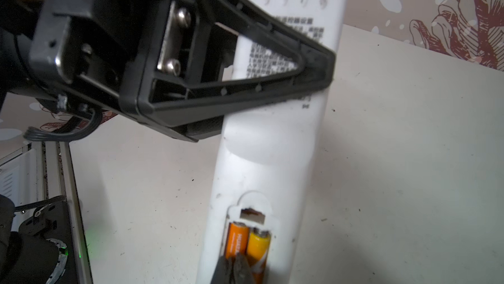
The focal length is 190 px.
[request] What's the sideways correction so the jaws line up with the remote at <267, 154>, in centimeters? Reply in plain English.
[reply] Laterally, the remote at <267, 154> lies away from the gripper tips by 1.7 cm right.
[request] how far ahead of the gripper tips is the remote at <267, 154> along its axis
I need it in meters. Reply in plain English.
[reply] The remaining forward travel before the fingers are even with the remote at <267, 154> is 0.017 m.
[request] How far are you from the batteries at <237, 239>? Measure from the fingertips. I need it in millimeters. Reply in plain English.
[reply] The gap between the jaw tips and the batteries at <237, 239> is about 16 mm.
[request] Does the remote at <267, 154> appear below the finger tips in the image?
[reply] No.
